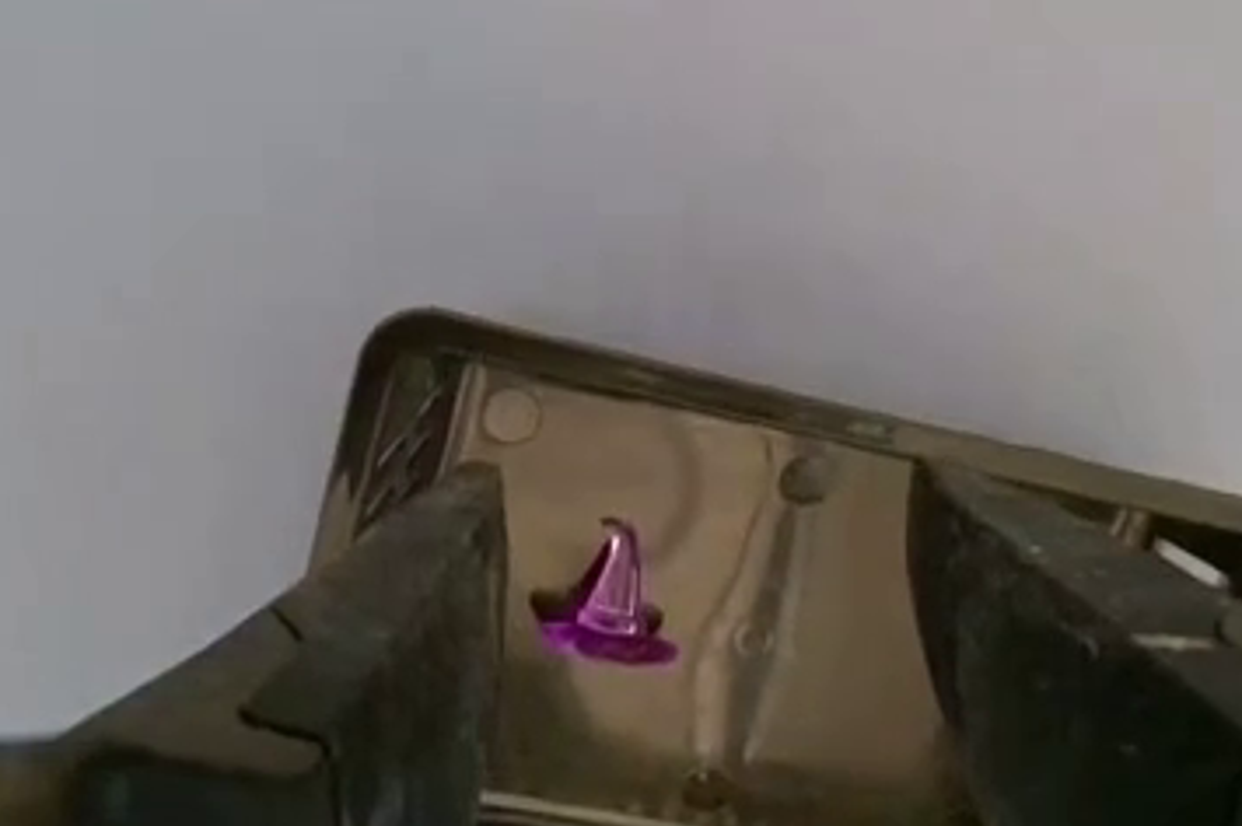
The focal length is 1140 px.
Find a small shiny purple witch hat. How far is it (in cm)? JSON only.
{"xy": [603, 621], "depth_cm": 18.8}
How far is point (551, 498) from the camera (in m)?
0.187
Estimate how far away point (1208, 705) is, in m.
0.062
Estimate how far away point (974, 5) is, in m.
0.183
